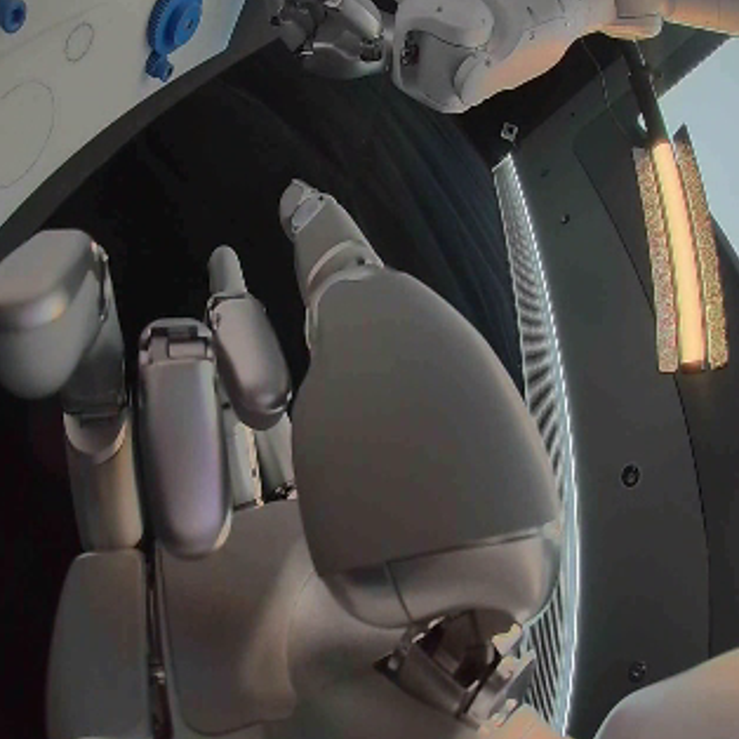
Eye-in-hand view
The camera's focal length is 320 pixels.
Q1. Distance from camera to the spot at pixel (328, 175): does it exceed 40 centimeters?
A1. Yes.

